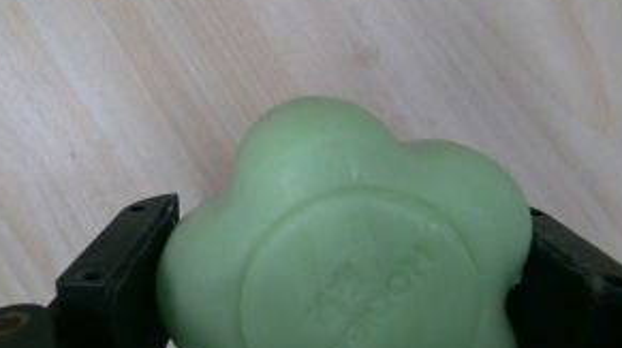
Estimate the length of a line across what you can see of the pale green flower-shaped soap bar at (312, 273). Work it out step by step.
Physical size ≈ 5.8 cm
Edges: (163, 256), (505, 295)
Size in pixels = √((505 − 163)² + (295 − 256)²) = 344 px
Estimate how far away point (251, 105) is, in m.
0.144
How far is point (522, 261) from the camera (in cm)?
7.9
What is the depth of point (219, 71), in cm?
14.3
